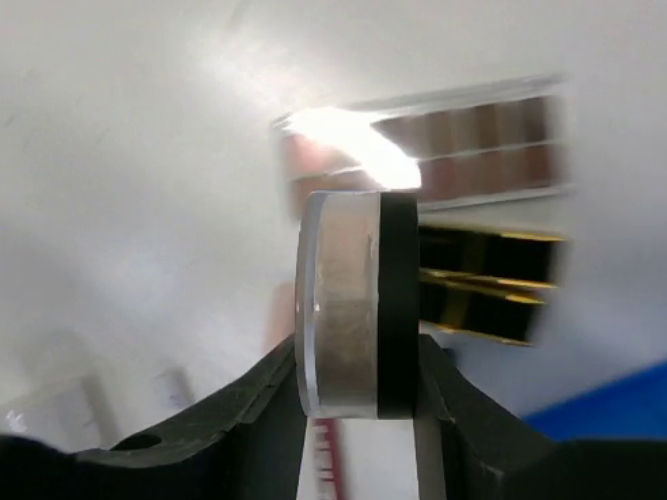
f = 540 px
the surface at 29,368 depth estimate = 31 cm
camera range to the surface at 303,468 = 28 cm
distance camera to the surface at 184,290 = 28 cm
the surface at 372,483 distance from viewpoint = 28 cm
the surface at 158,363 depth value = 29 cm
straight-line distance the surface at 40,220 to the surface at 372,483 = 22 cm
